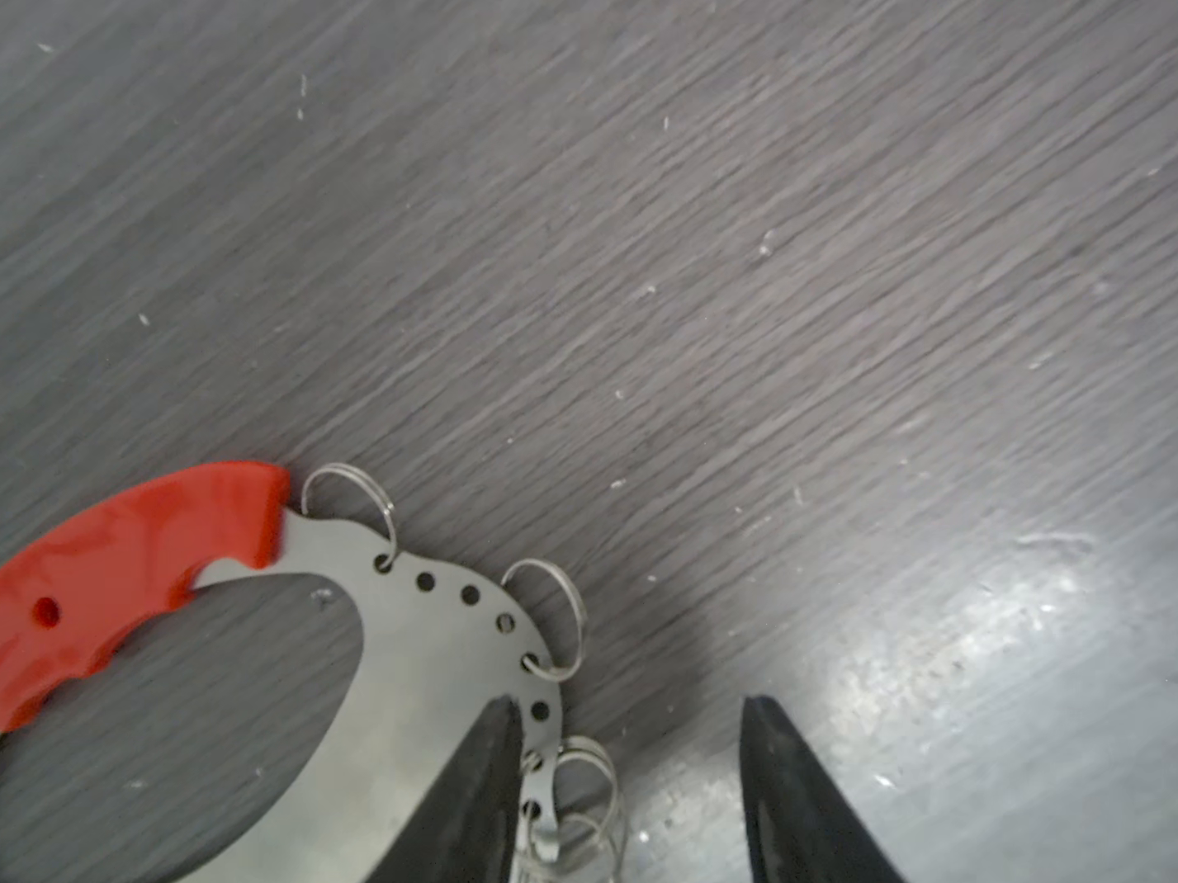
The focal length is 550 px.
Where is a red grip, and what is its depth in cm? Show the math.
Position in the image: (72, 603)
Edges: (24, 549), (106, 665)
Apparent span = √((106 − 24)² + (665 − 549)²) = 142 px
True span ≈ 2.9 cm
Distance from the camera = focal length × true span / apparent span = 550 × 2.9 / 142 = 11.2 cm
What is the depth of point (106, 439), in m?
0.13
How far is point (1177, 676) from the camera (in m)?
0.11
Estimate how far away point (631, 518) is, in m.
0.12
